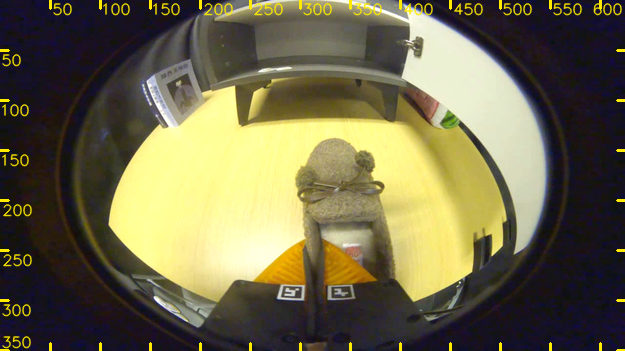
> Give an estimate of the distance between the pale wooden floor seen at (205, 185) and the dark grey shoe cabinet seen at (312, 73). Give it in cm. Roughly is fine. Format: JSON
{"answer_cm": 27}
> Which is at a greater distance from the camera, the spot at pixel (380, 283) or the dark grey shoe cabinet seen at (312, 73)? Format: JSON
{"answer": "dark grey shoe cabinet seen at (312, 73)"}
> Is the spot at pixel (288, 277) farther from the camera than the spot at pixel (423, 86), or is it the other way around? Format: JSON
{"answer": "spot at pixel (423, 86)"}
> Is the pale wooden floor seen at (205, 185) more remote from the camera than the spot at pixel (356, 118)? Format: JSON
{"answer": false}
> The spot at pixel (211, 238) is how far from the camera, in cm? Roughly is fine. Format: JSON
{"answer_cm": 18}
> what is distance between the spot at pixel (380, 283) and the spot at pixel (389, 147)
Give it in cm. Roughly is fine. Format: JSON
{"answer_cm": 27}
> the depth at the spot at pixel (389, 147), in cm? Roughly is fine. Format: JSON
{"answer_cm": 28}
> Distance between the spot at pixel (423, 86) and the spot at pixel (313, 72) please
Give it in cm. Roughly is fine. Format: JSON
{"answer_cm": 18}
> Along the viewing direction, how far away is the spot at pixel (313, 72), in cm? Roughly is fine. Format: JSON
{"answer_cm": 19}
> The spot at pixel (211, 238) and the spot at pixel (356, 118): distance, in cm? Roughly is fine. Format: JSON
{"answer_cm": 37}
